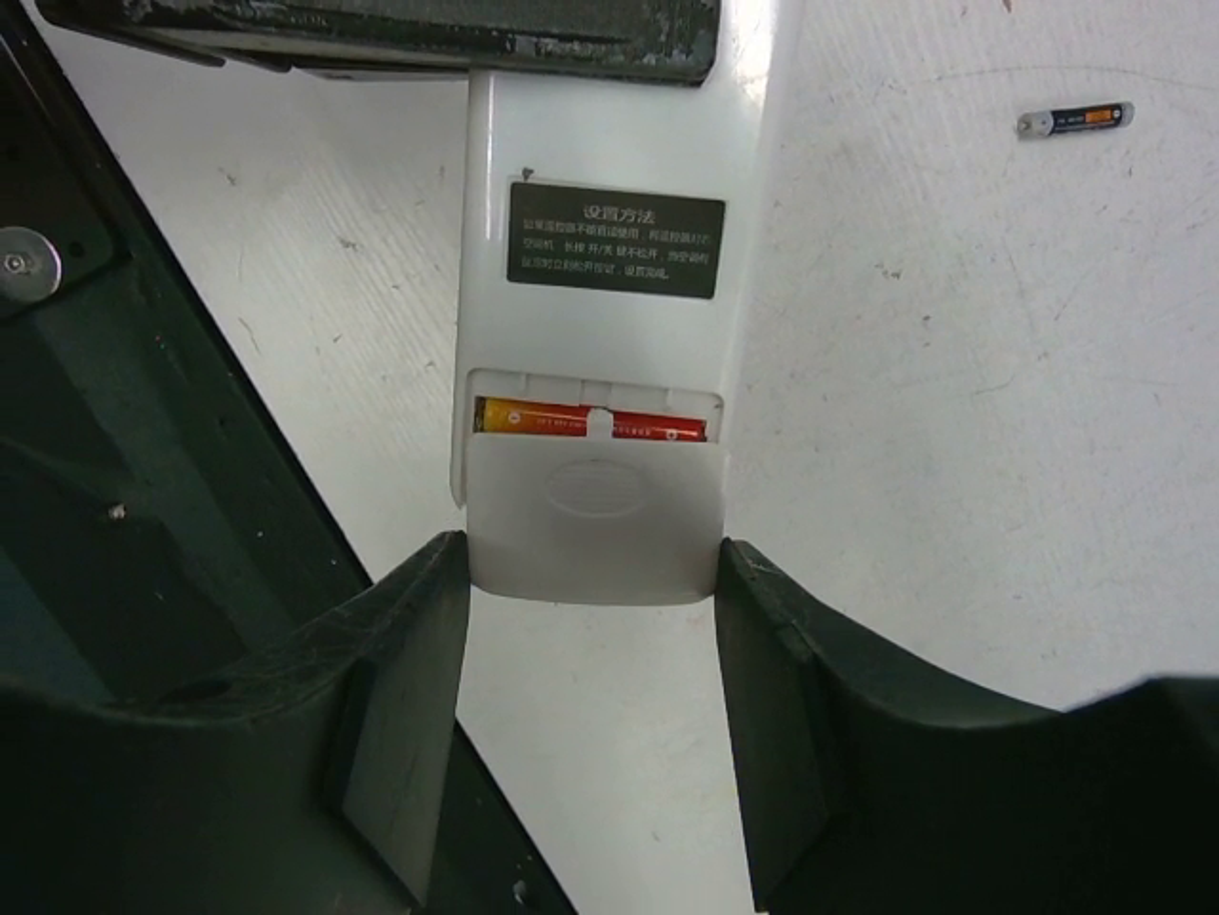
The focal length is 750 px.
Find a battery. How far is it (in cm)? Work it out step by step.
Location: (1111, 115)
Edge pixels: (1017, 127), (1132, 113)
Span in the image = √((1132 - 1017)² + (127 - 113)²) = 116 px
Real span ≈ 4.4 cm
Depth = focal length · real span / span in the image = 750 · 4.4 / 116 = 28.4 cm
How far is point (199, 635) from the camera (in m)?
0.345
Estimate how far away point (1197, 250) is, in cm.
32.0
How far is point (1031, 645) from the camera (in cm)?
36.2
